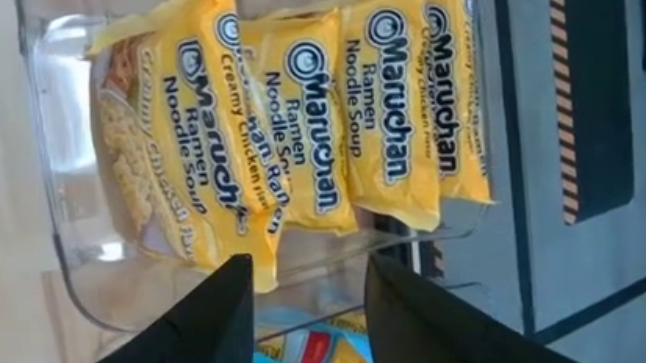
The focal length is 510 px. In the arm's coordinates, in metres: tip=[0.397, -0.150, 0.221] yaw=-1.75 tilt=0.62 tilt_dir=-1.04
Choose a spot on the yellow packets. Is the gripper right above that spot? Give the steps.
Yellow packets: pixel (288, 125)
Going straight down, the gripper lands at: (100, 228)
Error right in the picture ~ 0.088 m
Error up in the picture ~ 0.060 m
Picture right, in the arm's axes = (cos(yaw), sin(yaw)) = (cos(-1.75), sin(-1.75)) = (-0.178, -0.984)
Picture up, in the arm's axes = (-sin(yaw), cos(yaw)) = (0.984, -0.178)
Move = error right * picture right + error up * picture up = 0.088 * (-0.178, -0.984) + 0.060 * (0.984, -0.178) = (0.043, -0.097) m
Goal = tip + move = (0.397, -0.150) + (0.043, -0.097) = (0.440, -0.247) m
Length of the move = sqrt(0.043**2 + (-0.097)**2) = 0.106 m
Lined up (within 0.02 m)? 0.106 >= 0.02, so no
